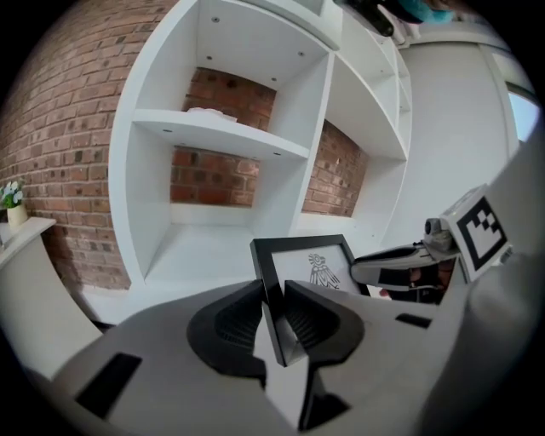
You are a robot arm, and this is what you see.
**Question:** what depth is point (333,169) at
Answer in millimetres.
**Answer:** 674 mm, roughly.

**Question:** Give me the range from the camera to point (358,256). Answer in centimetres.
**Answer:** Approximately 43.5 cm.

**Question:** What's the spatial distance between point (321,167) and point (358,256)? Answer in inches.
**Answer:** Best guess: 18.4 in.

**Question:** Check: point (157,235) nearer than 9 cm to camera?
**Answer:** no

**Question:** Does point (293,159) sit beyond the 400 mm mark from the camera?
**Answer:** no

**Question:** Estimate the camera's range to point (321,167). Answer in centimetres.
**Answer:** That's 62.9 cm.

